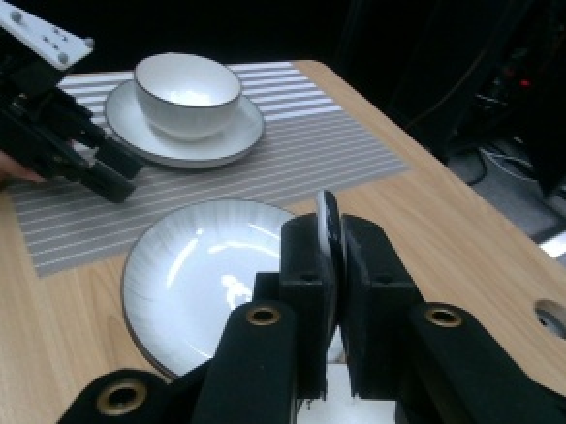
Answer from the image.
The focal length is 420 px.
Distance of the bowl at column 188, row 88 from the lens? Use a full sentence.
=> Relative to the camera, the bowl at column 188, row 88 sits at a depth of 0.497 meters.
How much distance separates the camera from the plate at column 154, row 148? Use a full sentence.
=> From the lens, the plate at column 154, row 148 is about 0.458 meters away.
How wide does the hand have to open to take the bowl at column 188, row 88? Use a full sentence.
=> For the bowl at column 188, row 88, the width is 0.109 meters.
